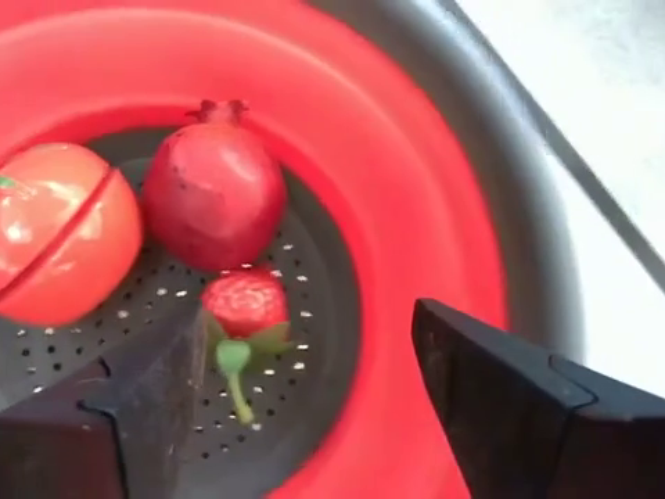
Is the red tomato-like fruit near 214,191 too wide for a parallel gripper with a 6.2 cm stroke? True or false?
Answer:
false
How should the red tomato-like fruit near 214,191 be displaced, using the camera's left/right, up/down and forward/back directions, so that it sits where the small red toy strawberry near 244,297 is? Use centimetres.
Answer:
right by 0.8 cm, down by 3.2 cm, forward by 1.1 cm
